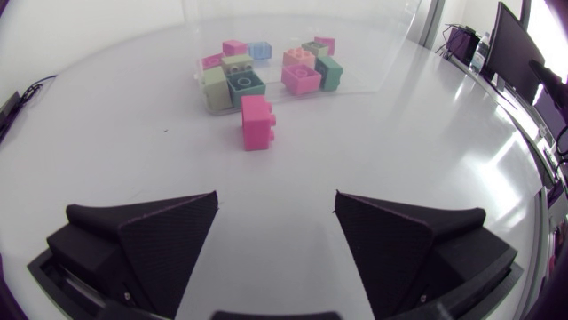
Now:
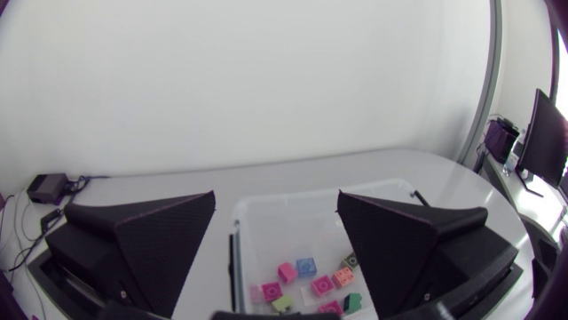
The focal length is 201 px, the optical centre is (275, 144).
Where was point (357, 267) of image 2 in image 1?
[322, 50]
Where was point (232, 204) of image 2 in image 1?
[175, 38]
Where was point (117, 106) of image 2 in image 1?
out of view
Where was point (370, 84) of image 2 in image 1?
out of view
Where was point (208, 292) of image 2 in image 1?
[132, 94]
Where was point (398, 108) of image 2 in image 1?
out of view
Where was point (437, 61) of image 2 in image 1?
out of view
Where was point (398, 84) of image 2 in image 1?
out of view
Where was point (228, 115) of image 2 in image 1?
out of view
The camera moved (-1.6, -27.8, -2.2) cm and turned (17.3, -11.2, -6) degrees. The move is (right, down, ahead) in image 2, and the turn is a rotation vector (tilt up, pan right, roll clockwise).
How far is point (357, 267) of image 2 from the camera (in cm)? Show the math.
Match in image 1: (322, 50)
Lens distortion: too large to triangulate
Depth ~ 30.9 cm
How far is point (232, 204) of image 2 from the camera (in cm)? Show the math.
Match in image 1: (175, 38)
Lens distortion: too large to triangulate
Depth ~ 47.6 cm
